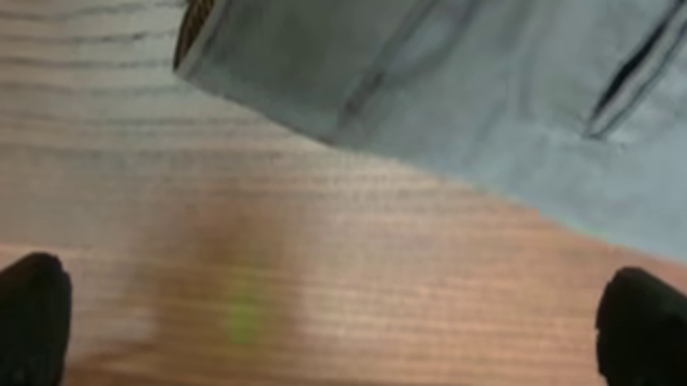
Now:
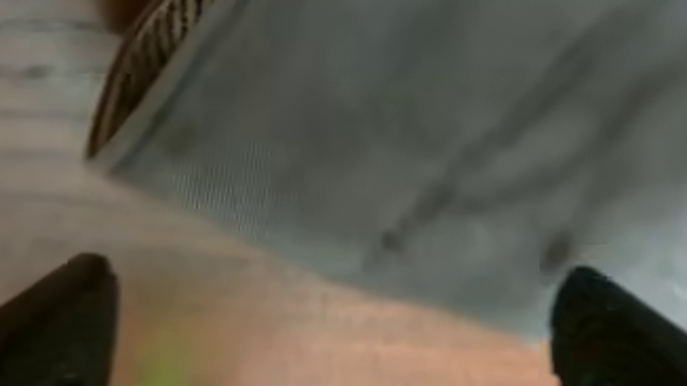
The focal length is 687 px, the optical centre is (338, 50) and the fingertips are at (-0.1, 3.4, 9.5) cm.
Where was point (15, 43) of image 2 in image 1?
[125, 19]
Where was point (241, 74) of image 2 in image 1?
[256, 21]
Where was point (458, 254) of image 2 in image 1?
[394, 114]
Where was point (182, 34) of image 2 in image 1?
out of view
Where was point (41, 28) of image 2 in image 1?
[139, 8]
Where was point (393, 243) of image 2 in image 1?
[353, 108]
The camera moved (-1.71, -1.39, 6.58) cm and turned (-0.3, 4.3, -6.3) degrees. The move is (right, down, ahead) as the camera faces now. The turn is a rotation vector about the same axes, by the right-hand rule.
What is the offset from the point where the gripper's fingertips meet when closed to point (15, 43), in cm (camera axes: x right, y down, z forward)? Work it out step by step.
In image 1: (125, 19)
Lens distortion: small
Corrected for the turn = (125, 19) rotated by (0.3, -4.3, 6.3) degrees = (72, -12)
Parallax in x = 72 − 15 = 57 px
Pixels from centre = 72 − 338 = -266 px
Depth = (focal length × move right − pixels from centre × move ahead) / parallax = (687 × (-1.71) − (-266) × 6.58) / 57 = (-1174.77 − (-1750.28)) / 57 = 575.51 / 57 = 10.1 cm
Right of the camera = (x − centre x) × depth / focal length = (15 − 338) × 10.1 / 687 = -4.7 cm
Down from the camera = (y − centre y) × depth / focal length = (43 − 50) × 10.1 / 687 = -0.1 cm
Offset = (right, down, depth) − fingertips = (-4.7, -0.1, 10.1) − (-0.1, 3.4, 9.5) = (-4.6, -3.5, 0.6) cm
Between the fingers? no
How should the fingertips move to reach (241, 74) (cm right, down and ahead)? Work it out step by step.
In image 1: (256, 21)
Lens distortion: small
Corrected for the turn = (256, 21) rotated by (0.3, -4.3, 6.3) degrees = (207, 5)
Parallax in y = 5 − 74 = -69 px
Pixels from centre = 5 − 50 = -45 px
Depth = (focal length × move down − pixels from centre × move ahead) / parallax = (687 × (-1.39) − (-45) × 6.58) / (-69) = (-954.93 − (-296.1)) / (-69) = -658.83 / (-69) = 9.5 cm
Right of the camera = (x − centre x) × depth / focal length = (241 − 338) × 9.5 / 687 = -1.3 cm
Down from the camera = (y − centre y) × depth / focal length = (74 − 50) × 9.5 / 687 = 0.3 cm
Offset = (right, down, depth) − fingertips = (-1.3, 0.3, 9.5) − (-0.1, 3.4, 9.5) = (-1.2, -3.1, 0.0) cm
Between the fingers? no
